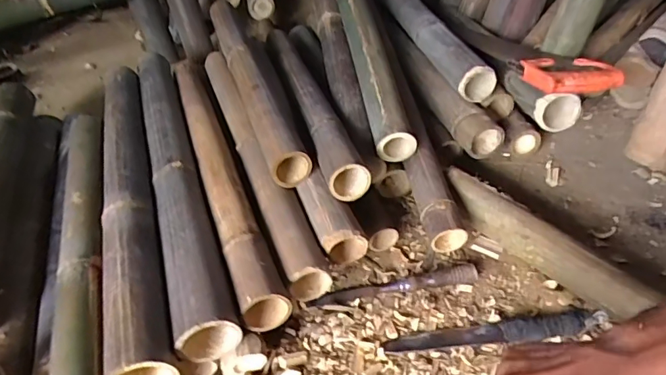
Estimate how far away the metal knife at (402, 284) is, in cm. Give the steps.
Edge pixels: (308, 303), (479, 276)
Actual size across the view ≈ 24.6 cm
Size in pixels = √((479 − 308)² + (303 − 276)²) = 173 px
Focal length ≈ 480 px
Depth = focal length × actual size ÷ size in pixels = 480 × 24.6 ÷ 173 = 68.3 cm
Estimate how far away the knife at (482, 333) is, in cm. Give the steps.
Edge pixels: (383, 348), (607, 318)
Actual size across the view ≈ 28.9 cm
Size in pixels = √((607 − 383)² + (348 − 318)²) = 226 px
Depth = focal length × actual size ÷ size in pixels = 480 × 28.9 ÷ 226 = 61.4 cm
